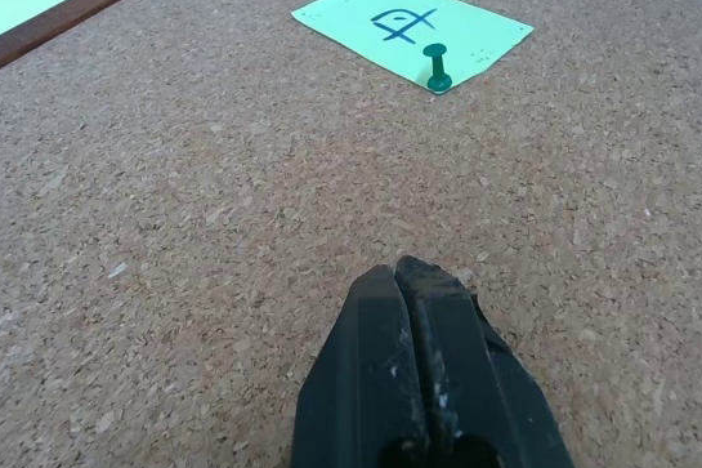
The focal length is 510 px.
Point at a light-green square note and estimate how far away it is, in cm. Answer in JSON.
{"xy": [411, 27], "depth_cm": 18.0}
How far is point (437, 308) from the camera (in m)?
0.077
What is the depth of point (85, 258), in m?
0.118
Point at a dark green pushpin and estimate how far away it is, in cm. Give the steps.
Pixel: (437, 66)
Edges: (434, 45), (441, 92)
Apparent span = √((441 - 434)² + (92 - 45)²) = 48 px
True span ≈ 1.5 cm
Distance = focal length × true span / apparent span = 510 × 1.5 / 48 = 15.9 cm
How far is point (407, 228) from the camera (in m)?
0.118
